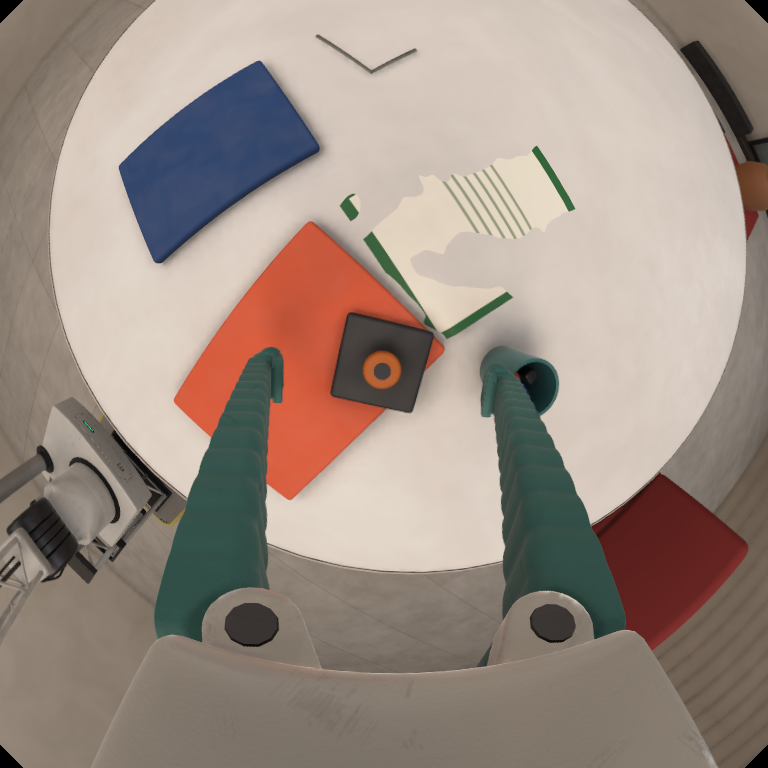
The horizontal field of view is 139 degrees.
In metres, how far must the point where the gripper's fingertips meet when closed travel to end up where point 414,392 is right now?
0.072

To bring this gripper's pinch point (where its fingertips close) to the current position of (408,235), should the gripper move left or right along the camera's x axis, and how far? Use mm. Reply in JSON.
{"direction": "right", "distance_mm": 29}

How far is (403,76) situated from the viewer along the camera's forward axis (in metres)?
0.278

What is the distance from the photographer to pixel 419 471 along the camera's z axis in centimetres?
43.0

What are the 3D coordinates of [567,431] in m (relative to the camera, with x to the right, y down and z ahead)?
(0.279, 0.072, 0.424)

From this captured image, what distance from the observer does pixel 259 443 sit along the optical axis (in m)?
0.119

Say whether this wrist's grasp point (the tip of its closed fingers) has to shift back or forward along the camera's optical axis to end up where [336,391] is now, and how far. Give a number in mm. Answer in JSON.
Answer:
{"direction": "forward", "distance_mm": 57}

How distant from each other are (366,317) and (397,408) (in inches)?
4.35

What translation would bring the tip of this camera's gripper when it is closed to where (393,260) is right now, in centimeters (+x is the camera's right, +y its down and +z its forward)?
(1.1, -13.9, 4.9)

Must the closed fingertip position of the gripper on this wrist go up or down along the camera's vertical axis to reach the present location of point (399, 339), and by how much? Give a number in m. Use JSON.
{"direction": "up", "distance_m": 0.043}

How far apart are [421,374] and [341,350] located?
0.094 metres

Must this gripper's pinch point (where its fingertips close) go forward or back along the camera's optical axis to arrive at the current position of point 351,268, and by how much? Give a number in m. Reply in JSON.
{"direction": "forward", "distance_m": 0.030}

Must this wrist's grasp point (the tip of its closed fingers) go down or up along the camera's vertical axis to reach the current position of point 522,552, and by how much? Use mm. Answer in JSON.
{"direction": "down", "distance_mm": 53}

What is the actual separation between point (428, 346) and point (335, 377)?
0.110m

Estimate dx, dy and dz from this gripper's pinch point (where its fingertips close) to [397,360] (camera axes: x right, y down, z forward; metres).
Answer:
(0.014, -0.019, 0.024)

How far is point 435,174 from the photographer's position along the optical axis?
0.323m

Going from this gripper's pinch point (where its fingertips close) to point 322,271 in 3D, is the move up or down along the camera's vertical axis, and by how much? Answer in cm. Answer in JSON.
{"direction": "up", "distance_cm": 11.9}

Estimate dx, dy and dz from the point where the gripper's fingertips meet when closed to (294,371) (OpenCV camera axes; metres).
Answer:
(-0.105, -0.009, 0.060)

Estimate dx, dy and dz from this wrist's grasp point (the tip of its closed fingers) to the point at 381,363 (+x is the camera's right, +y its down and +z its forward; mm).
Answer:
(-2, -16, 21)

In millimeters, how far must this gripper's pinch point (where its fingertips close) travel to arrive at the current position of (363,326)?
71
